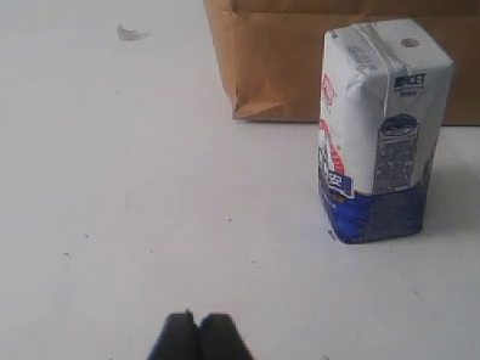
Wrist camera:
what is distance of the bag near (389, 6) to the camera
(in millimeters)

The bag near (389, 6) sits about 277 mm away.

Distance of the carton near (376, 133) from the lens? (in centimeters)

Around 23.0 cm.

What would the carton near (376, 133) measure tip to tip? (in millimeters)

I'd put the carton near (376, 133) at 97 mm.

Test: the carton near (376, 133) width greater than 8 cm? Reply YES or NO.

NO

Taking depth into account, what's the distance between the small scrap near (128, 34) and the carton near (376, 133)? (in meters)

That's roughly 0.293 m.

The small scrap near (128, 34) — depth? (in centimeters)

Approximately 47.6 cm.

